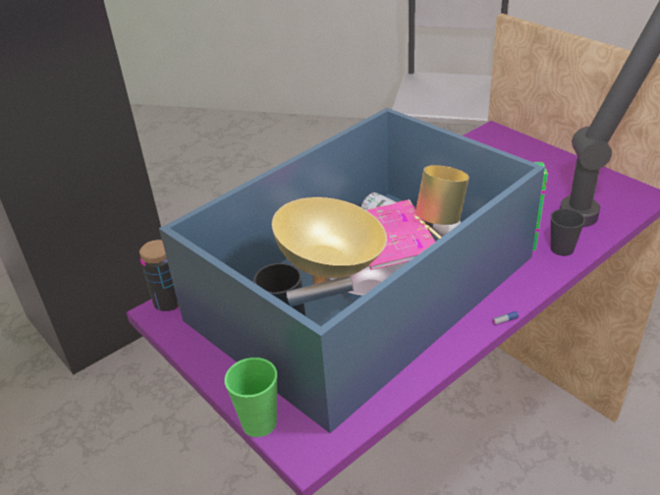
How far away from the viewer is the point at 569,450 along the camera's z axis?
201.7 cm

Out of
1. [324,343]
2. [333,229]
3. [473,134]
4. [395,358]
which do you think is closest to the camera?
[324,343]

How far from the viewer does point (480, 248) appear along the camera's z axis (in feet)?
4.111

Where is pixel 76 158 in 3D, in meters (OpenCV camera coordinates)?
(-0.730, -0.256, 2.046)

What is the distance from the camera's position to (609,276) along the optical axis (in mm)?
1852

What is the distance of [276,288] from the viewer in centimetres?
133.5

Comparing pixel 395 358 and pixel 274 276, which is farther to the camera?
pixel 274 276

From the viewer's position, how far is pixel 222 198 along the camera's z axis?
1.288 metres

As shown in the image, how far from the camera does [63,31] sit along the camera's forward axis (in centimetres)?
186.6

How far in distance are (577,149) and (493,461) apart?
3.289 ft

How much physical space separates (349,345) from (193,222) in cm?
39.0

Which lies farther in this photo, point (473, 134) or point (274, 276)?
point (473, 134)

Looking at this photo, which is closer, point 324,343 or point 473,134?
point 324,343

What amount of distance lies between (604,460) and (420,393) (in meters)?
1.091

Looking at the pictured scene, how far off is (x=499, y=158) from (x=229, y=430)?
1.258 meters

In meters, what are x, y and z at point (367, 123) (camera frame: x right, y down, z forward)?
(0.082, -0.267, 1.501)

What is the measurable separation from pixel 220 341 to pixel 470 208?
602 millimetres

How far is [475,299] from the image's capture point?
1.325 metres

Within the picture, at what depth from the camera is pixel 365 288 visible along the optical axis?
1.391 m

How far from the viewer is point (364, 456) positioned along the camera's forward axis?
2051 mm

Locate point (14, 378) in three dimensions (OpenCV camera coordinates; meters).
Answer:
(-1.056, 0.439, 2.392)

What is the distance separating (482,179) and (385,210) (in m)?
0.212

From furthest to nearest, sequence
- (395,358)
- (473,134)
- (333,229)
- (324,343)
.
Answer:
(473,134) > (333,229) > (395,358) > (324,343)
